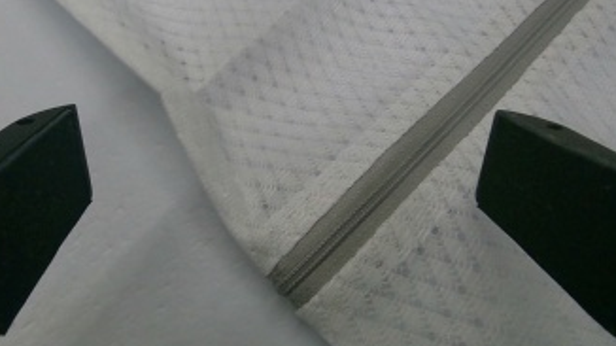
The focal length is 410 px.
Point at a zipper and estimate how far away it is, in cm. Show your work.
Position in the image: (371, 201)
Edge pixels: (454, 87), (483, 115)
Size in pixels = sqrt((483 - 454)^2 + (115 - 87)^2) = 40 px
Physical size ≈ 1.2 cm
Distance from the camera = focal length * physical size / size in pixels = 410 * 1.2 / 40 = 12.3 cm
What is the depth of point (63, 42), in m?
0.159
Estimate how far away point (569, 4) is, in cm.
14.6
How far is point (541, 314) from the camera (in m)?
0.107
